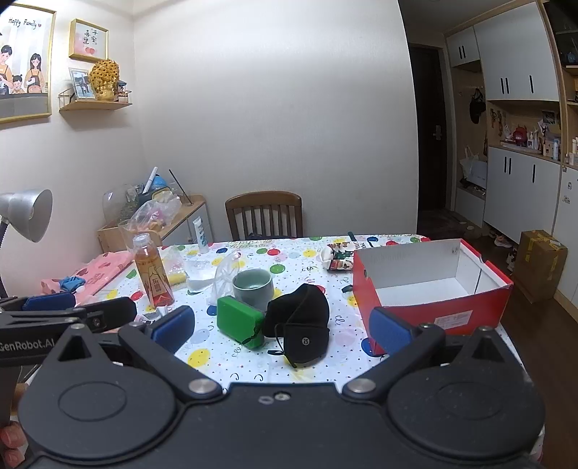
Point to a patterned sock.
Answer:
(337, 257)

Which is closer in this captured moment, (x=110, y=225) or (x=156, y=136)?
(x=110, y=225)

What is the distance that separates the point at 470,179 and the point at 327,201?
2.212 meters

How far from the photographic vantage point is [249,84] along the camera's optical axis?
1.280 metres

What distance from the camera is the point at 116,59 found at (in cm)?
102.7

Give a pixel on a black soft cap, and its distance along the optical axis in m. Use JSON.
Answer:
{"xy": [301, 323], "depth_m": 0.440}

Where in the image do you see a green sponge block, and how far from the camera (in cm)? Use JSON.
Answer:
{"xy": [238, 320], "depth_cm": 47.4}

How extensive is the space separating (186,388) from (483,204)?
306.8cm

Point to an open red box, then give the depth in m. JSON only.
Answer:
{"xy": [429, 284], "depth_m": 0.574}

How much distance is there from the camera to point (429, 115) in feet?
8.432

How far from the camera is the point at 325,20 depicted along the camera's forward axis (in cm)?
108.9

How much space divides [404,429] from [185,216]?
1.349 metres

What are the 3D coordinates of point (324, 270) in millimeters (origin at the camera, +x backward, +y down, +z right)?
(-706, 63, 109)

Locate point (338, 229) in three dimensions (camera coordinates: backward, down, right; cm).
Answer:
(-159.5, -9.9, 32.9)

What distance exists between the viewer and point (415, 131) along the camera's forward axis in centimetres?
131.6

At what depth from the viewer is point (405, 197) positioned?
1483mm

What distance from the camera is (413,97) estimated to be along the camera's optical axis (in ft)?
4.050

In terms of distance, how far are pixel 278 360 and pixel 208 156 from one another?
51.89 inches

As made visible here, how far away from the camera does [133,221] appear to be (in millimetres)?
1054

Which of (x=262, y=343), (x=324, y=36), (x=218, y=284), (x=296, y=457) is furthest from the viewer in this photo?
(x=324, y=36)

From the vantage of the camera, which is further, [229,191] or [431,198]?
[431,198]
